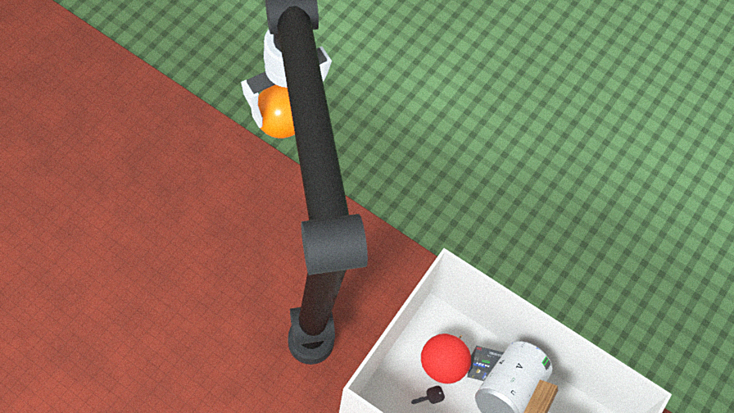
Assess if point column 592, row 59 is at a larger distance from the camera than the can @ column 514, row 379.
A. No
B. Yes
B. Yes
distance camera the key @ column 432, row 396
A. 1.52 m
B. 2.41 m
A. 1.52 m
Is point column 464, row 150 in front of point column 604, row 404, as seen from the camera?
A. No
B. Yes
A. No
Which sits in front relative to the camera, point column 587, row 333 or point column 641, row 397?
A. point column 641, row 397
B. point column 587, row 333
A. point column 641, row 397
